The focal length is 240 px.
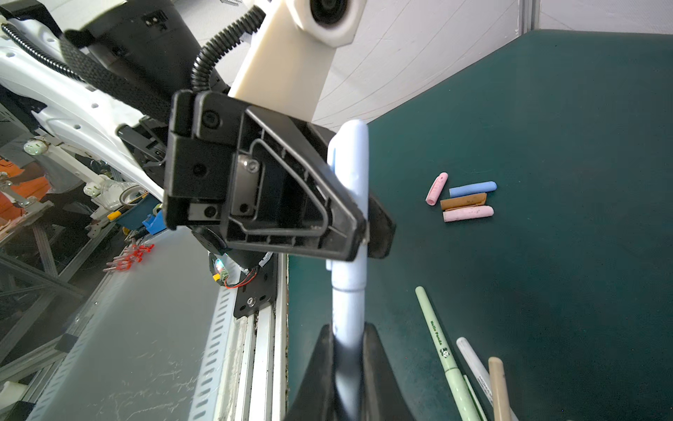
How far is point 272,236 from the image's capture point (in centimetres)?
10.6

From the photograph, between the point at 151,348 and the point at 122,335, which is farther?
the point at 122,335

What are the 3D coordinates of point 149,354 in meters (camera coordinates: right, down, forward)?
(-0.328, 0.232, 0.389)

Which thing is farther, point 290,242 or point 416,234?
point 416,234

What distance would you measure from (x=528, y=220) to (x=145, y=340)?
2.032ft

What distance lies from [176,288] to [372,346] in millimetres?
558

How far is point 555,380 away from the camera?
0.607 feet

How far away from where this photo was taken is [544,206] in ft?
0.921

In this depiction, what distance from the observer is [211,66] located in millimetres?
141

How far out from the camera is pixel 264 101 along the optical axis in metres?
0.128

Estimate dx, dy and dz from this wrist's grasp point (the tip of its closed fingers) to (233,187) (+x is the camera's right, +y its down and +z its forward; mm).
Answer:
(-55, -57, 20)

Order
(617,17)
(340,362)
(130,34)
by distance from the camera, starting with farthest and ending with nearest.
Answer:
1. (617,17)
2. (130,34)
3. (340,362)

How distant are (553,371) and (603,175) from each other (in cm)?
22.3

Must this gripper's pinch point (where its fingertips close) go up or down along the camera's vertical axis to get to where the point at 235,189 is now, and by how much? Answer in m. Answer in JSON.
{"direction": "up", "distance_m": 0.057}

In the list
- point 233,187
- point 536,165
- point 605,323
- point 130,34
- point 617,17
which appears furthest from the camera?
point 617,17

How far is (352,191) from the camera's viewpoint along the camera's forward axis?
85 mm

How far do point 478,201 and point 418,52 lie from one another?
46.1 centimetres

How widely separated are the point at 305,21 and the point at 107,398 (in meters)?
0.561

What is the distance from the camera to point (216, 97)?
104 mm

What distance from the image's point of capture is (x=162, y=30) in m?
0.145

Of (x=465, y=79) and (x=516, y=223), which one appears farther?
(x=465, y=79)

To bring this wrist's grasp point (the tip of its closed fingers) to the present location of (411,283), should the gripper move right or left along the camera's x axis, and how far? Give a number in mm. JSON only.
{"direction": "right", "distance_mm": 77}

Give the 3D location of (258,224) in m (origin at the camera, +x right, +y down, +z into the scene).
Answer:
(-0.044, 0.010, 0.116)

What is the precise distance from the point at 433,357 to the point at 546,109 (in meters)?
0.405

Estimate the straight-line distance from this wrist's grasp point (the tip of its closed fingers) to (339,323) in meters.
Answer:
0.013

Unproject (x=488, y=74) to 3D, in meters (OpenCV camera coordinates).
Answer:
(0.319, -0.274, 0.540)

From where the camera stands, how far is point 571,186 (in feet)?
0.929
